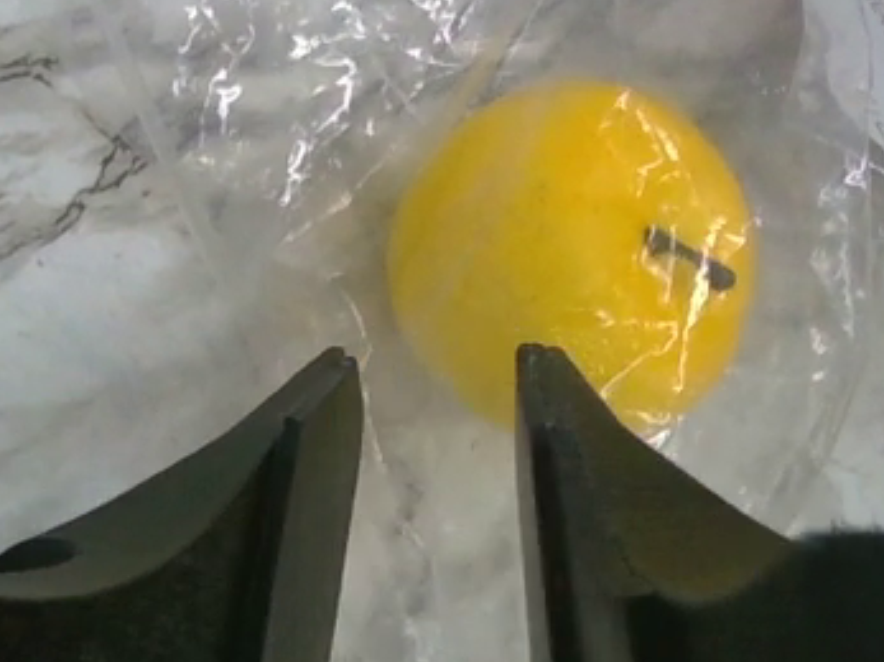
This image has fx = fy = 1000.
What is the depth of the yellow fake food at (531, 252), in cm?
21.1
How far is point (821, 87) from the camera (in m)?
0.240
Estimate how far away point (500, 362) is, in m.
0.200
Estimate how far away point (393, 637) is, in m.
0.233
